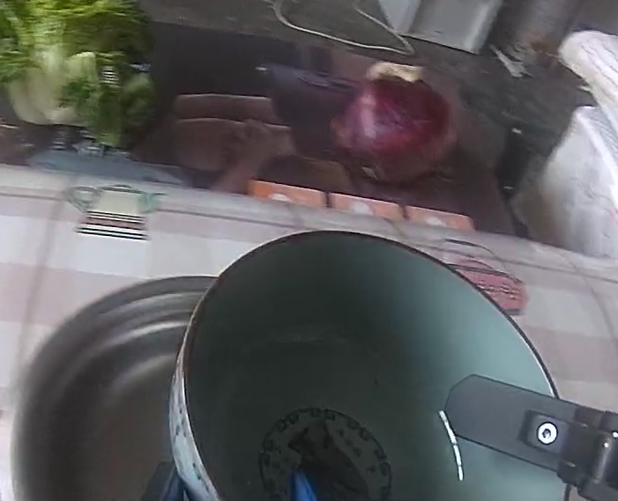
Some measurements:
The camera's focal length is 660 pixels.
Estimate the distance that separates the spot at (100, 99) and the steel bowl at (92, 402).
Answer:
Roughly 0.256 m in a straight line.
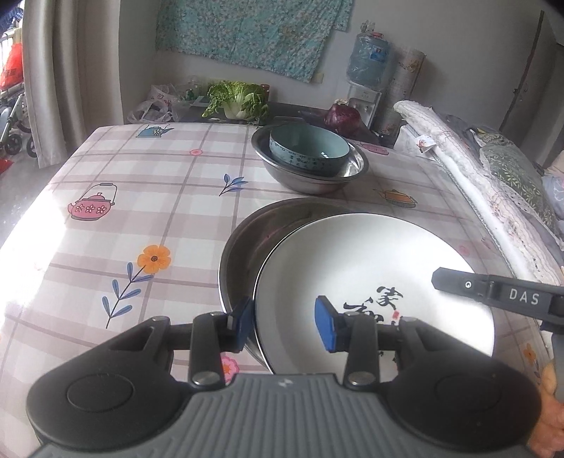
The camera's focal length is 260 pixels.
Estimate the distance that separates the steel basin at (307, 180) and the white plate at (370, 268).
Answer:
Roughly 0.145 m in a straight line.
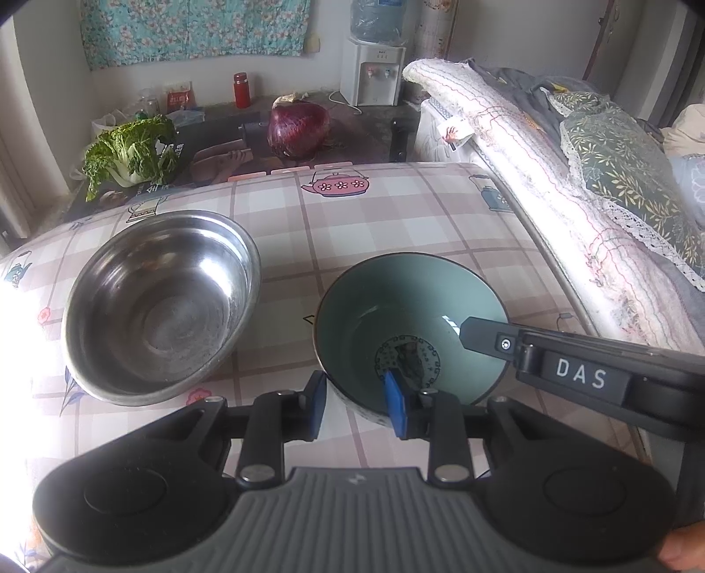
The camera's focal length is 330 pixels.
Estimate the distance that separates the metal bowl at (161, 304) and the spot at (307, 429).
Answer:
Roughly 0.209 m in a straight line.
